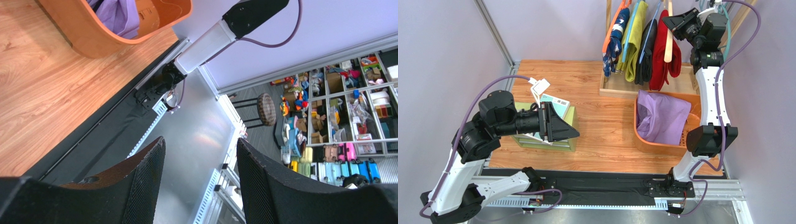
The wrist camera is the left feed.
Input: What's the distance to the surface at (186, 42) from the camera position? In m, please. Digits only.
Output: 0.863
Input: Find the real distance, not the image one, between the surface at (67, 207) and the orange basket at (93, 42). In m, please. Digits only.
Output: 0.483
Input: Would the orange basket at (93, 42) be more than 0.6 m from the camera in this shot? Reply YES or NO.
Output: NO
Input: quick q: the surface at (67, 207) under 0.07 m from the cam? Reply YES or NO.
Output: YES
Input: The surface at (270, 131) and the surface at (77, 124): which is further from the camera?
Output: surface at (270, 131)
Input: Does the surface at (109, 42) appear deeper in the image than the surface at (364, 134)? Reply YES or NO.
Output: NO
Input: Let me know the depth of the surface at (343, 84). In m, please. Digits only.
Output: 4.722
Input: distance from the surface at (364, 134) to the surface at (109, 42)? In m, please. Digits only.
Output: 4.633
